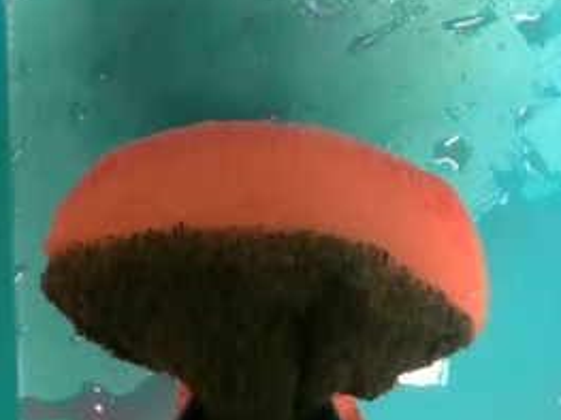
What distance is there between the orange sponge near <265, 269> and pixel <470, 210>?
A. 3 in
B. 5 in
Answer: B.
Estimate, in the real 3D scene, the distance from pixel <476, 58> to pixel <18, 122>.
A. 5 in
B. 3 in
Answer: A.
Which of pixel <201, 382> and pixel <470, 210> is the camera farther from?
A. pixel <470, 210>
B. pixel <201, 382>
Answer: A.
What depth would a depth sensor at the camera report for the orange sponge near <265, 269>?
A. 3 in
B. 6 in
Answer: A.
What depth does the camera see pixel <472, 101> at?
A. 4 in
B. 18 in
C. 7 in
D. 11 in
Answer: C.
